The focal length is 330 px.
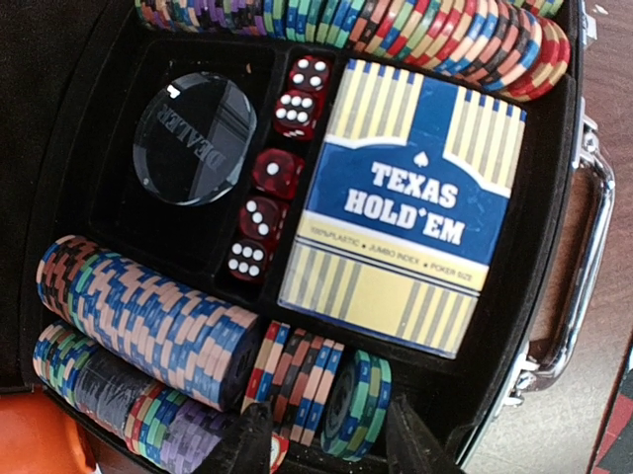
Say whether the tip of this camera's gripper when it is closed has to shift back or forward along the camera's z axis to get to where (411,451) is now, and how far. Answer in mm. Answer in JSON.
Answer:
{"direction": "back", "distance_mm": 30}

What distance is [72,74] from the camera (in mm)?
114

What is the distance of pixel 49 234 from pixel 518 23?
8.13 inches

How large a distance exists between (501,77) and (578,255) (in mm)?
84

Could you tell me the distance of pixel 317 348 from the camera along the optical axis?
104mm

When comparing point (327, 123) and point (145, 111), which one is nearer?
point (327, 123)

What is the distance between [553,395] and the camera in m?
0.12

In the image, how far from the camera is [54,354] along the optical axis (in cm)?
11.2

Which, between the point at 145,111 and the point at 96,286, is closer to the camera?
the point at 96,286

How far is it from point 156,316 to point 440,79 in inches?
5.01

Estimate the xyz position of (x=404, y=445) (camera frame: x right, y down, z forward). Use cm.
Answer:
(1.8, 4.6, 6.6)

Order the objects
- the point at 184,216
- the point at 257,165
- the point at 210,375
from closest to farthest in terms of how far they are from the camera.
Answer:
the point at 210,375, the point at 257,165, the point at 184,216

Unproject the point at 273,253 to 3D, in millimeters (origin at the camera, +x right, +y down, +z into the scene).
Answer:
(-19, 2, 122)

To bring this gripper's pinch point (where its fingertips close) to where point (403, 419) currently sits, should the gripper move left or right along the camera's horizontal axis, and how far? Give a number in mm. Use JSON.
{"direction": "right", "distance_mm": 19}

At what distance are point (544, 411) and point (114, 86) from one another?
251 millimetres

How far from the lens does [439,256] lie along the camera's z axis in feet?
0.34

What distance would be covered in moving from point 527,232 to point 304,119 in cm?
8.7

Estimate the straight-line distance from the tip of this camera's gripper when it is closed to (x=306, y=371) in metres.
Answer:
0.02

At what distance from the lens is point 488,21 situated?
8.5 centimetres

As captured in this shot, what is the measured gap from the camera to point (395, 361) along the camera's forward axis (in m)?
0.11

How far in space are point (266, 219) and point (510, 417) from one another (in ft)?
0.46

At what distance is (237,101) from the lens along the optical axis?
0.13 m

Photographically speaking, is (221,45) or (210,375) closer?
(210,375)

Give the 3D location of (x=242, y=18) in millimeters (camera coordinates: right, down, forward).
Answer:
(-32, -89, 106)

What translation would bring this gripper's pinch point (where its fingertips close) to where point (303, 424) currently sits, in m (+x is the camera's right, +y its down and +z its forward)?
(-0.008, 0.003, 0.001)

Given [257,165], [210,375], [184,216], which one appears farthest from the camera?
[184,216]

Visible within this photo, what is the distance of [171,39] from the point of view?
12.3 centimetres
